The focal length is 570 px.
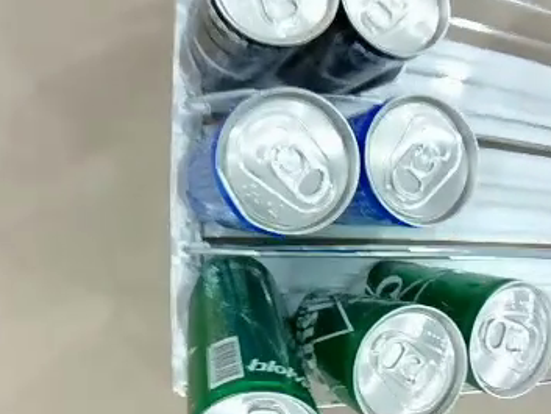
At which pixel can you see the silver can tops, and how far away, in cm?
(286, 174), 19.7 cm

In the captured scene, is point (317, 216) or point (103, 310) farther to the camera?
point (103, 310)

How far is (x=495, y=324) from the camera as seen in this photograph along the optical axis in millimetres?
222

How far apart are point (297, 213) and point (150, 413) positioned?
19.3 centimetres

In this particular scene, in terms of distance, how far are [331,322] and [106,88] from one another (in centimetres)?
19.0

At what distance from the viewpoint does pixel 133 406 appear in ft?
1.04

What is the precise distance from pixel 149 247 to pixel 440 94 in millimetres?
217

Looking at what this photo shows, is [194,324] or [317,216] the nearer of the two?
[317,216]

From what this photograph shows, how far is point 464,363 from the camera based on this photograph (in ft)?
0.70

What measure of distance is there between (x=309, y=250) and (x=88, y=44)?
0.603 ft

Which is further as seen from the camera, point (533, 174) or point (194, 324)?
point (533, 174)

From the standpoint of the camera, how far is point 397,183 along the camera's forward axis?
8.21 inches

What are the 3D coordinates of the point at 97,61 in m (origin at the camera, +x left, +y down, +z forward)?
(0.104, -0.089, 0.316)

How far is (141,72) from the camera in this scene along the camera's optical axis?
12.72 inches

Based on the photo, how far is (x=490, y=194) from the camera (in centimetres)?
37.9

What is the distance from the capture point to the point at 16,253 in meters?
0.30

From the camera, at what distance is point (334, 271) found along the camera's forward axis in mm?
347

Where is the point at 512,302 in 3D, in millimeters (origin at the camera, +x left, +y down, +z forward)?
(-103, 39, 226)
